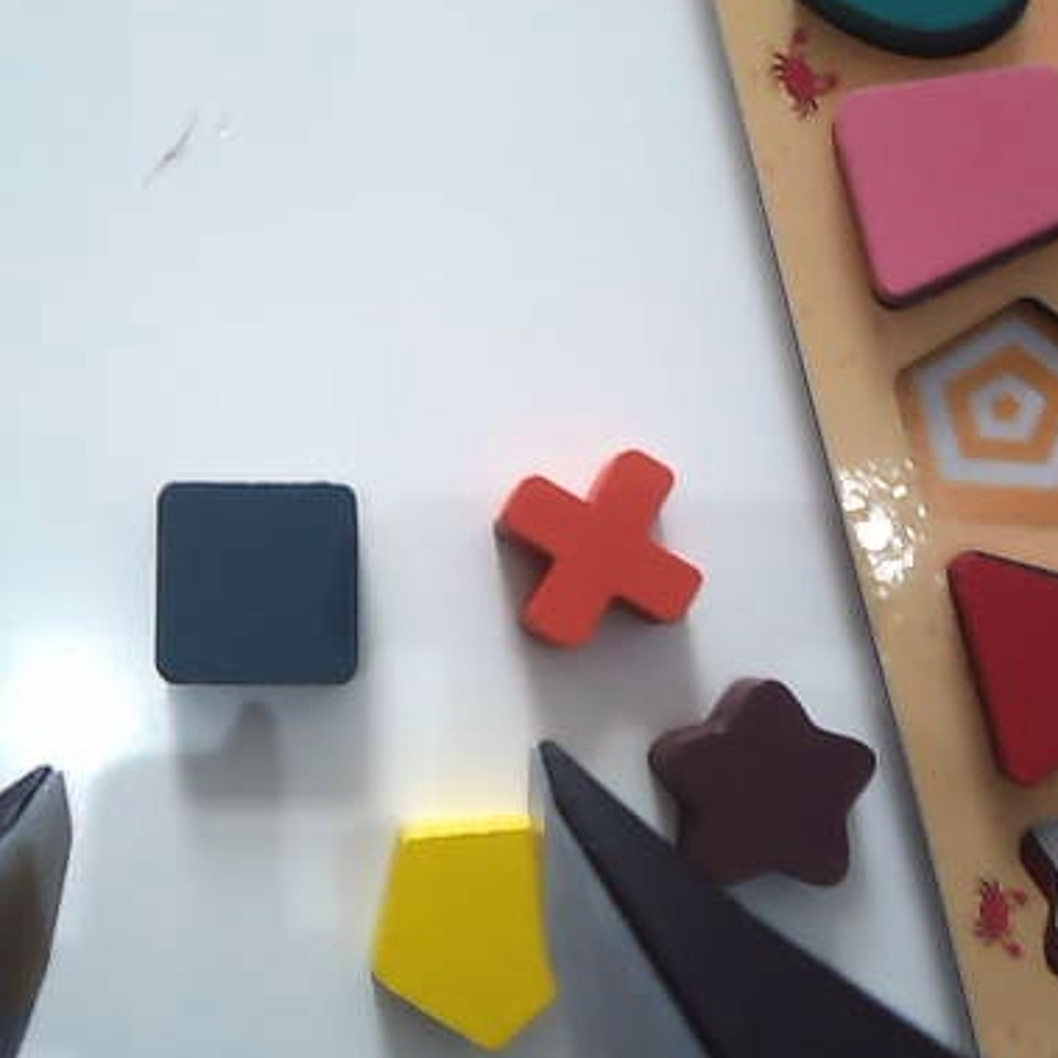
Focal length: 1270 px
The estimated width of the dark brown star is 3 centimeters.
Side to side, the width of the cube is about 3 centimeters.
Looking through the camera, the yellow pentagon is about 21 centimeters away.
The distance separating the yellow pentagon at pixel (x=467, y=936) and the red cross at pixel (x=598, y=551) is roughly 7 centimeters.
